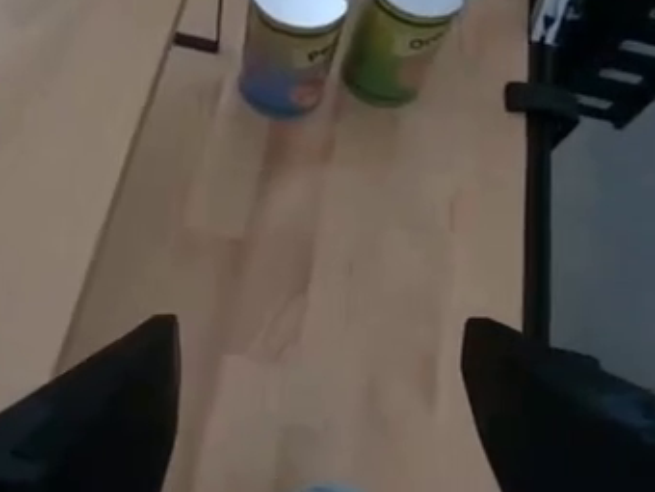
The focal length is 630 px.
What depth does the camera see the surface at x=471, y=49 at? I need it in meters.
~0.539 meters
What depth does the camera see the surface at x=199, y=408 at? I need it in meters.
~0.379 meters
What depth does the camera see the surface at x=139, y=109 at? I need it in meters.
~0.284 meters
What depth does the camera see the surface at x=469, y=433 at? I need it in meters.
~0.409 meters
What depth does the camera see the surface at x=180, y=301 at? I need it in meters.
~0.402 meters
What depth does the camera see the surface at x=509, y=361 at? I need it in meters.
~0.093 meters
